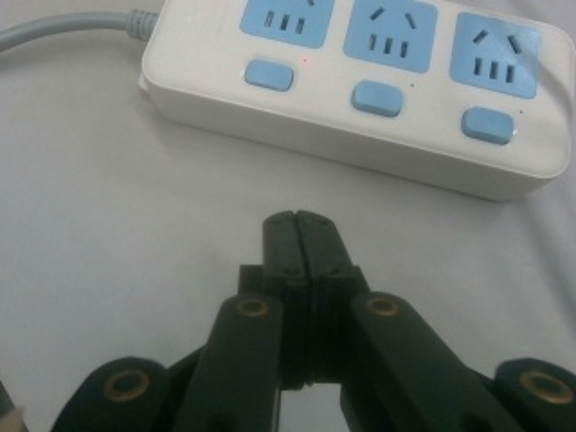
Please report the distance between the lens and the spot at 78,182. I need it in centimeters. Answer: 16.2
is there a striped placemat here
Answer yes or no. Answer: no
Range to the spot at 274,72? I need it in centimeters. Answer: 14.9
Find a blue switch and give the pixel. Answer: 377,98
